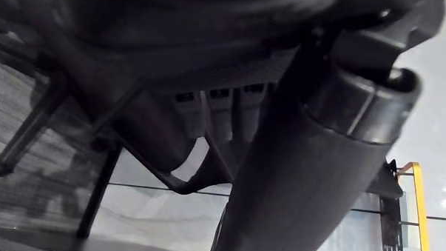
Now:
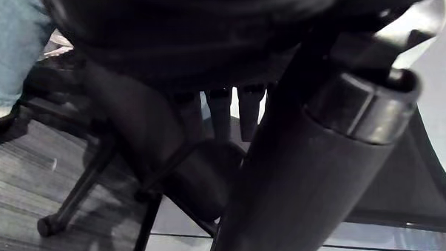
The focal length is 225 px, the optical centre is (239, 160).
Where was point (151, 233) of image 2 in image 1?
[110, 183]
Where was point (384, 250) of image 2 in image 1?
hidden
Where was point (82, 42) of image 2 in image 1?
on the gripper
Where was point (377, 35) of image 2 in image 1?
on the gripper
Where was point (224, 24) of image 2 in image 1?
on the gripper
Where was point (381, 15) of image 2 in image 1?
on the gripper
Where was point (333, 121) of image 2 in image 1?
on the gripper
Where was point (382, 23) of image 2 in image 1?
on the gripper
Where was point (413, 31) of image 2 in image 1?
on the gripper
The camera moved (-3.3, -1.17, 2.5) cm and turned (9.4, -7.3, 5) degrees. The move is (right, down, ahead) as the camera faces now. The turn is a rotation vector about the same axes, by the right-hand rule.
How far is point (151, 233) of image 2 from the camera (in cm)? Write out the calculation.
Match in image 1: (110, 183)
Lens distortion: small
Without the rotation = (110, 183) rotated by (-9.4, 7.3, -5) degrees = (146, 228)
Disparity in x = 146 - 151 = -5 px, too small to triangulate
Estimated depth: about 90.1 cm
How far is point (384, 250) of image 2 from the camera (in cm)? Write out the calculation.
Match in image 1: hidden, so can't triangulate
Estimated depth: about 57.8 cm
